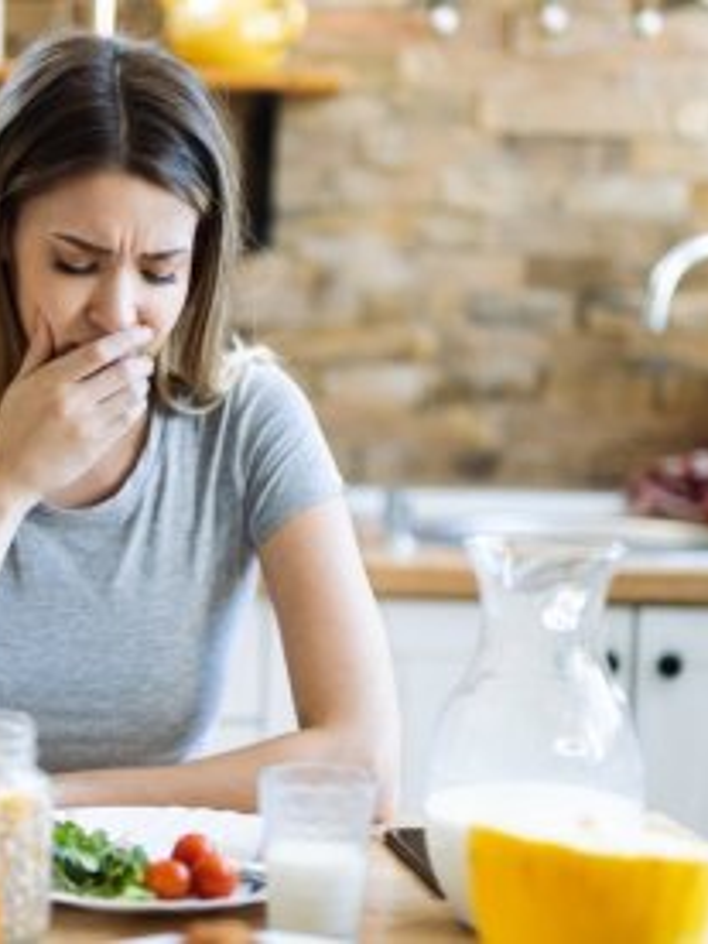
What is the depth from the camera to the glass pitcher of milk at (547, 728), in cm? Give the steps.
Edges: (494, 536), (470, 923)
Physical size across the line of sight: about 23.6 cm
Size in the image = sqrt((494 - 470)^2 + (923 - 536)^2) = 388 px
Focal length: about 2010 px
Depth = focal length * physical size / size in the image = 2010 * 23.6 / 388 = 122.3 cm
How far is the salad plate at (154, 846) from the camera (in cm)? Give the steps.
Edges: (53, 869), (264, 869)
Physical size across the line of sight: about 15.3 cm
Size in the image = 264 - 53 = 211 px
Depth = focal length * physical size / size in the image = 2010 * 15.3 / 211 = 145.7 cm
